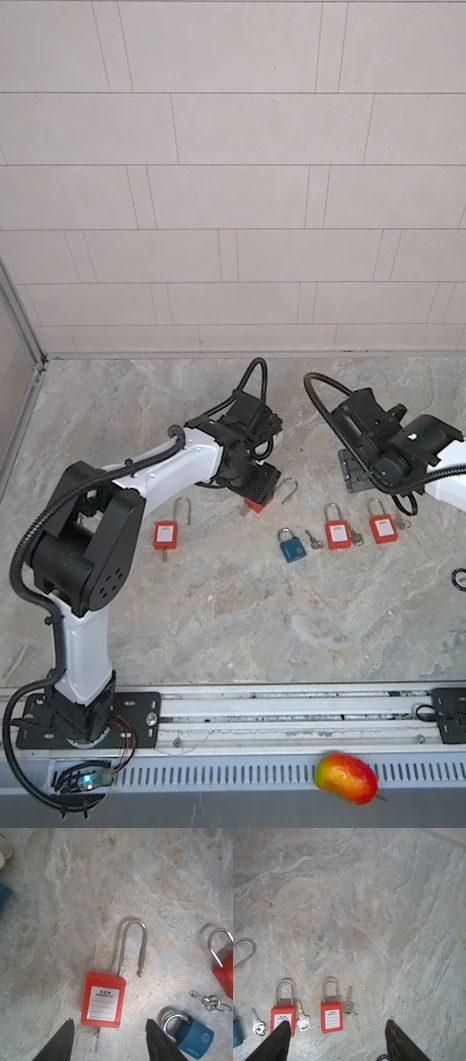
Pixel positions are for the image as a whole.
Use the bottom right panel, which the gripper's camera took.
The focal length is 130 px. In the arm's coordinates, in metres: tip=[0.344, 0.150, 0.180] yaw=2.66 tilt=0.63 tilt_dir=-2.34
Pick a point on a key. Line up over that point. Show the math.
Key: at (303, 1020)
Going straight down, the gripper lands at: (315, 993)
Gap right in the image ≈ -0.023 m
Gap up in the image ≈ -0.045 m
Image right, in the arm's axes = (cos(yaw), sin(yaw)) = (cos(2.66), sin(2.66)) = (-0.886, 0.463)
Image up, in the arm's axes = (-sin(yaw), cos(yaw)) = (-0.463, -0.886)
Move = gap right · image right + gap up · image up = -0.023 · (-0.886, 0.463) + (-0.045) · (-0.463, -0.886) = (0.041, 0.029) m
New position = tip + move = (0.344, 0.150) + (0.041, 0.029) = (0.385, 0.179) m
Distance to move = √(0.041² + 0.029²) = 0.050 m
Lined up already (within 0.02 m)? 0.050 ≥ 0.02, so no
